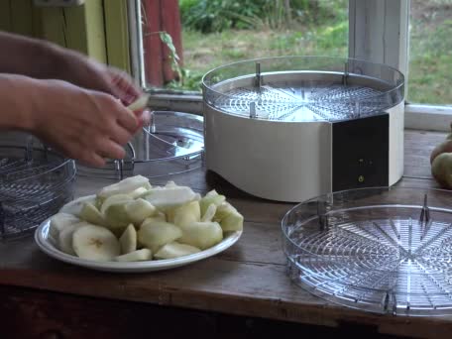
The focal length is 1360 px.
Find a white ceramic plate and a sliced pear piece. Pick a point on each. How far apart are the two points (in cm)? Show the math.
White ceramic plate: at (128, 267), depth: about 167.4 cm
Sliced pear piece: at (124, 186), depth: about 181.4 cm
Difference in the image plane: about 10.0 cm
Depth difference = 181.4 - 167.4 = 14.0 cm
Straight-line distance = sqrt(difference in the image plane^2 + depth difference^2) = sqrt(10.0^2 + 14.0^2) = 17.2 cm
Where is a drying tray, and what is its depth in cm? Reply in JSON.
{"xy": [412, 251], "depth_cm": 176.8}
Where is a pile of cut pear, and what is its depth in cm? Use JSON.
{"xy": [142, 223], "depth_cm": 172.3}
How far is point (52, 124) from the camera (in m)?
1.671
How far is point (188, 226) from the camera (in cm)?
172.8
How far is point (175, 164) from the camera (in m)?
2.130
